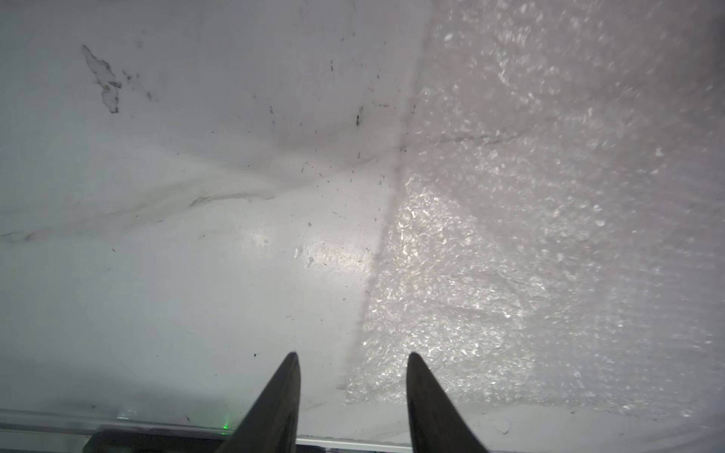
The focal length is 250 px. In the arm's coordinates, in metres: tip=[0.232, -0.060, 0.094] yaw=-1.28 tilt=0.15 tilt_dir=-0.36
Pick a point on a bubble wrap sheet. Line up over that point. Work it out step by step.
Bubble wrap sheet: at (549, 284)
Where the gripper would land: (348, 258)
Offset right in the picture: about 0.151 m
Offset up in the picture: about -0.025 m
Picture right, in the arm's axes = (cos(yaw), sin(yaw)) = (cos(-1.28), sin(-1.28)) = (0.287, -0.958)
Picture up, in the arm's axes = (-sin(yaw), cos(yaw)) = (0.958, 0.287)
Move = offset right * picture right + offset up * picture up = 0.151 * (0.287, -0.958) + (-0.025) * (0.958, 0.287) = (0.019, -0.152) m
Goal = tip + move = (0.232, -0.060) + (0.019, -0.152) = (0.251, -0.212) m
Length of the move = sqrt(0.019^2 + (-0.152)^2) = 0.153 m
Lined up before the move (within 0.02 m)? 0.153 >= 0.02, so no
